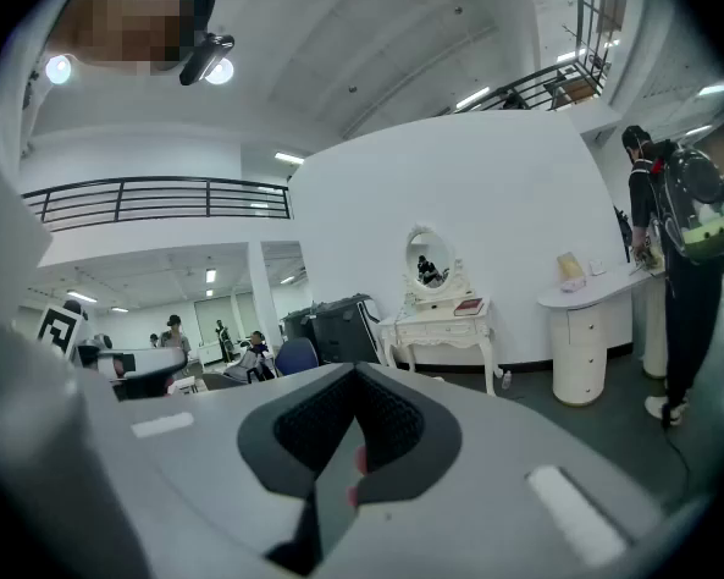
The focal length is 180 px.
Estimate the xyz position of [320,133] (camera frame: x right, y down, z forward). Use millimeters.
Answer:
(-1137, -4268, 4055)

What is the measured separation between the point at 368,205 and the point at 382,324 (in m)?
1.399

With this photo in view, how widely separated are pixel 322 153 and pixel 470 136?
2.218 metres

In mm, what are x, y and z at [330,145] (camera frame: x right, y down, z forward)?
(-883, -4006, 4304)

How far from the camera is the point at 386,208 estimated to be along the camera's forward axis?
1.960 m

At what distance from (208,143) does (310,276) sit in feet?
11.882

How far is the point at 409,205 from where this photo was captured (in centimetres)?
177.1

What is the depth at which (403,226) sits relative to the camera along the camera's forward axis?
1872mm

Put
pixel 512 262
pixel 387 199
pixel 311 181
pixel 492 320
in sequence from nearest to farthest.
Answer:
pixel 512 262
pixel 492 320
pixel 387 199
pixel 311 181

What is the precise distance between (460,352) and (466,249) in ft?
3.314

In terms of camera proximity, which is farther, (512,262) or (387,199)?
(387,199)

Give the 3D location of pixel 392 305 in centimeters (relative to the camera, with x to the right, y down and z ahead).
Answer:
(35.5, 19.3, 214.1)

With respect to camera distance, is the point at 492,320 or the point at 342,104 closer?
the point at 492,320

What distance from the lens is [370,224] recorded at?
2147 millimetres

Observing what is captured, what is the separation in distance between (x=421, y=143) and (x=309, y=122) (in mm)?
4287

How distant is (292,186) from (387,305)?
3.009 meters

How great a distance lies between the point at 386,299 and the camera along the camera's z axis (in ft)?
7.174

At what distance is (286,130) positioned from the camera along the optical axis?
3.360 metres

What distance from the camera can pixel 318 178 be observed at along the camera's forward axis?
2661mm

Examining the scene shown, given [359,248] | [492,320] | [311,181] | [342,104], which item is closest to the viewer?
[492,320]

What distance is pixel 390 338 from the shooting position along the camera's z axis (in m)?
1.750

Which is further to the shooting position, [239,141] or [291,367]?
[239,141]

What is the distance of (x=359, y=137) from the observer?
1.977 meters
